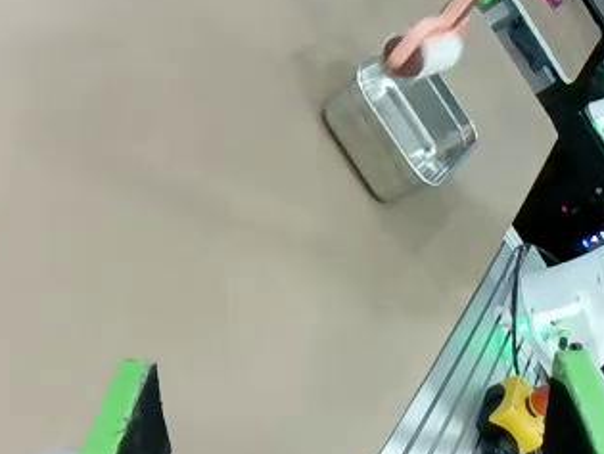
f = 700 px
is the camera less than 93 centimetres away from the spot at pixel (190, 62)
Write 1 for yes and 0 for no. 1
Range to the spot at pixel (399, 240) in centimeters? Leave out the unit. 62.6
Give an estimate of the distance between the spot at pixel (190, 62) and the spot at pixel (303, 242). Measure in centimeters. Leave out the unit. 16.4
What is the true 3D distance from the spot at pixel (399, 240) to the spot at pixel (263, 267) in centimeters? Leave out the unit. 18.5
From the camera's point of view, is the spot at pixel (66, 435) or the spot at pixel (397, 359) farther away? spot at pixel (397, 359)
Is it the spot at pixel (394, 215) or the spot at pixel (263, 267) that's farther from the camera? spot at pixel (394, 215)
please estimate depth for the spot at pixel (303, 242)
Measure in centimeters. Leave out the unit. 52.7
